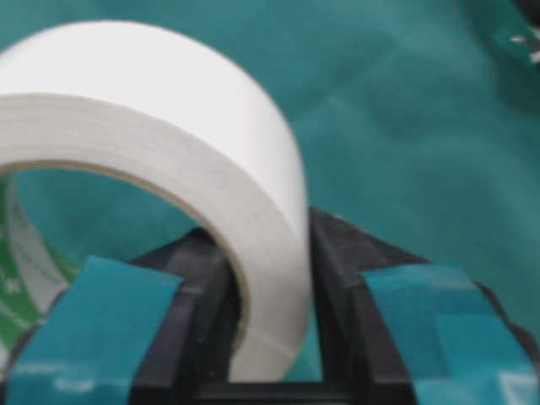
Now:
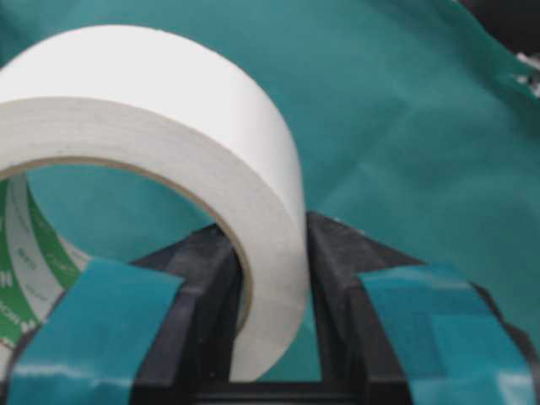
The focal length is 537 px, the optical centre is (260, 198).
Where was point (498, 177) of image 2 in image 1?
[470, 141]
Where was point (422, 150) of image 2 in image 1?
[400, 97]
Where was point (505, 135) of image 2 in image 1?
[488, 99]
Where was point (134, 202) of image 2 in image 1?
hidden
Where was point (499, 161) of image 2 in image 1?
[475, 125]
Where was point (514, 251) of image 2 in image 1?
[469, 220]
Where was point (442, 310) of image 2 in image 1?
on the gripper
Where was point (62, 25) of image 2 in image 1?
out of view
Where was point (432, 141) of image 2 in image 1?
[412, 90]
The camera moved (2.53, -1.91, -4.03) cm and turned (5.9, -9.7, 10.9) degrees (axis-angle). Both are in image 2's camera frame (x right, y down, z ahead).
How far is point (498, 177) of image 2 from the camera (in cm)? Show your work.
Same point in image 1: (470, 141)
Lens distortion: small
Without the rotation = (470, 141) rotated by (-5.9, 9.7, -10.9) degrees = (569, 143)
Parallax in x = 569 - 498 = 71 px
Pixels from centre = 569 - 260 = 309 px
Depth = (focal length * move right - pixels from centre * move ahead) / parallax = (537 * 2.53 - 309 * (-4.03)) / 71 = (1358.61 - (-1245.27)) / 71 = 2603.88 / 71 = 36.7 cm
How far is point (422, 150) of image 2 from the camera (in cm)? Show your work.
Same point in image 1: (400, 97)
Lens distortion: small
Without the rotation = (400, 97) rotated by (-5.9, 9.7, -10.9) degrees = (481, 115)
Parallax in x = 481 - 422 = 59 px
Pixels from centre = 481 - 260 = 221 px
Depth = (focal length * move right - pixels from centre * move ahead) / parallax = (537 * 2.53 - 221 * (-4.03)) / 59 = (1358.61 - (-890.63)) / 59 = 2249.24 / 59 = 38.1 cm
